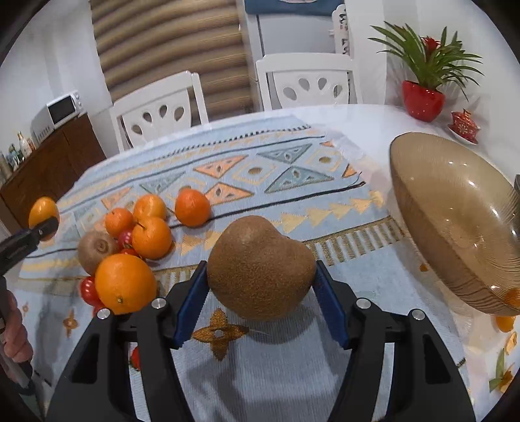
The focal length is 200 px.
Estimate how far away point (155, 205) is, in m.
0.21
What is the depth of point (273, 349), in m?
0.12
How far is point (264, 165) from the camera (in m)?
0.27
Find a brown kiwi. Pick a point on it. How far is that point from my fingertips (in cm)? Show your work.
Where the fingertips would meet: pixel (261, 269), depth ≈ 12.9 cm
Brown kiwi: pixel (260, 268), depth ≈ 9.5 cm
Forward = object depth − fingertip depth = 9.5 − 12.9 = -3.4 cm
Right of the fingertips ≈ -0.1 cm
Down from the fingertips ≈ -1.0 cm
Straight-line distance = √(forward² + right² + down²) = √((-3.4)² + (-0.1)² + (-1.0)²) = 3.5 cm
